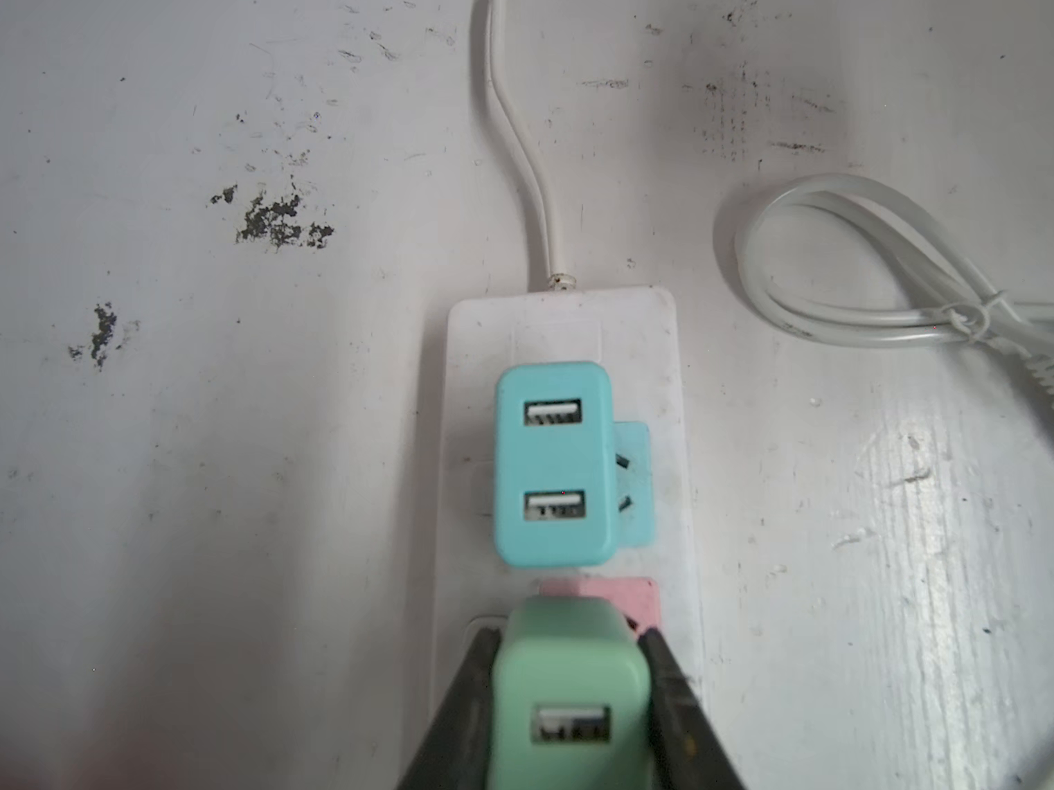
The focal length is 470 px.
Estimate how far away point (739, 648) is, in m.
0.152
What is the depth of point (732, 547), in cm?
15.9
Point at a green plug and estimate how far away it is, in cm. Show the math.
Location: (568, 685)
Edge pixels: (492, 702), (649, 702)
Span in the image = 649 - 492 = 157 px
Actual span ~ 2.5 cm
Depth = focal length * actual span / span in the image = 470 * 2.5 / 157 = 7.5 cm
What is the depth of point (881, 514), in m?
0.156
